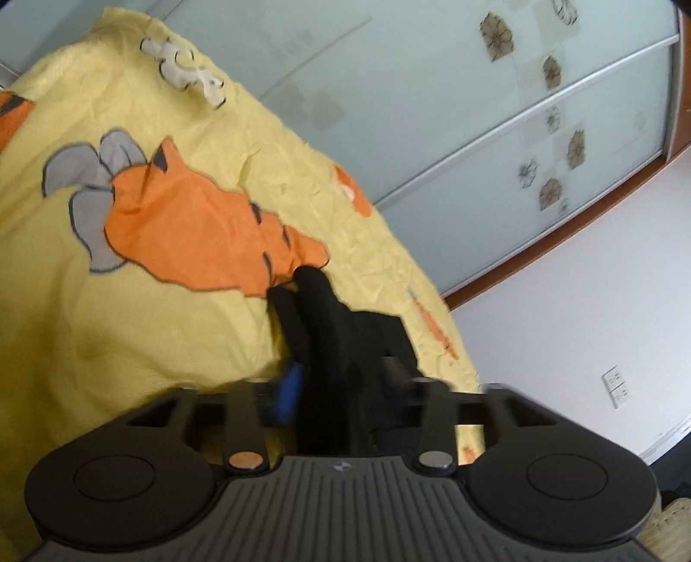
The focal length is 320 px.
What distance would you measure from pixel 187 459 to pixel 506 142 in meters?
1.12

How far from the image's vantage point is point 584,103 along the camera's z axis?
2.495ft

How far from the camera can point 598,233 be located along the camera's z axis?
4.124 feet

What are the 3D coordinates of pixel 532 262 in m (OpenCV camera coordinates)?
(0.927, -0.139, 1.408)

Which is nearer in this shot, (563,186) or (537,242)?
(563,186)

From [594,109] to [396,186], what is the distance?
34.01 inches

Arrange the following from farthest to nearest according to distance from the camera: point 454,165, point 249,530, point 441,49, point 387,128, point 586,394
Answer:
point 586,394 → point 454,165 → point 387,128 → point 441,49 → point 249,530

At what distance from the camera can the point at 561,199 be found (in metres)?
1.19

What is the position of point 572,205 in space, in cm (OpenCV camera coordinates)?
(111.2, -41.5, 125.4)

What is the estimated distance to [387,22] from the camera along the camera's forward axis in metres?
0.51

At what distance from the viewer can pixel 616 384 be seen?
3.262 feet

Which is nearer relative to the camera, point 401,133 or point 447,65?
point 447,65

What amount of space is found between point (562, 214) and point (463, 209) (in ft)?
2.16

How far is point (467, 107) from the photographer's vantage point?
74.3 centimetres

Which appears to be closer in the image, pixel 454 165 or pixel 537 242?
pixel 454 165

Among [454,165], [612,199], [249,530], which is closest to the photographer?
[249,530]

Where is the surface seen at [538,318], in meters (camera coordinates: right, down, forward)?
(0.902, 0.129, 1.311)

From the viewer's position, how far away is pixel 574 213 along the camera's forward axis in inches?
51.29

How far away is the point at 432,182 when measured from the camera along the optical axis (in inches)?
37.58

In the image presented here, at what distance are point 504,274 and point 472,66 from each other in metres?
1.05

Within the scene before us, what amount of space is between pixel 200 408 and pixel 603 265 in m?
1.72

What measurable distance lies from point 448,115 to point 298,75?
418 millimetres

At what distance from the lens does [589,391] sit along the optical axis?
1.06 metres
